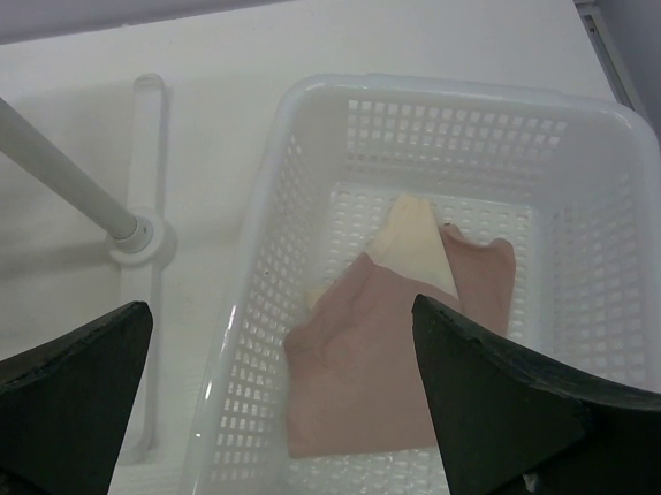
In which direction and by how much should the end effector translate sideways to align with the white basket at 553,173 (m)? Answer in a sentence.
Answer:
I need to move sideways to line up with the white basket at 553,173, and the move is 0.213 m to the right.
What distance along the pointing axis separates the jaws from the white basket at 553,173 (m)? Answer in a sentence.
Answer:
The approach-axis offset between the TCP and the white basket at 553,173 is 0.199 m.
